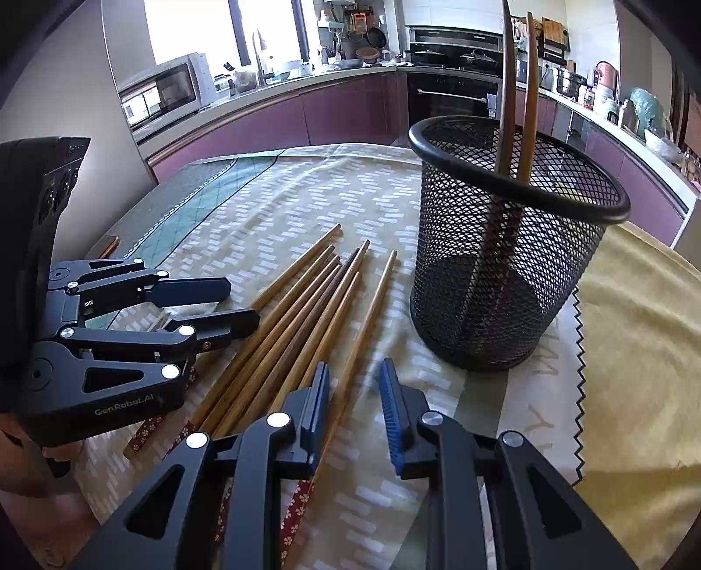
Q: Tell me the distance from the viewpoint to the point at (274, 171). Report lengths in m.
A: Maybe 0.293 metres.
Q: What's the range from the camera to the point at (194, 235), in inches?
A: Maybe 8.9 inches.
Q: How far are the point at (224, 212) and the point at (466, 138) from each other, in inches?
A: It comes to 9.2 inches.
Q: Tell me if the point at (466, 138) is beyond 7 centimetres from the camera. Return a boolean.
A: true
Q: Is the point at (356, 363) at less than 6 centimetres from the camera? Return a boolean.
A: false
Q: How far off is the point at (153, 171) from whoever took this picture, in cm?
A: 48.3 centimetres from the camera.
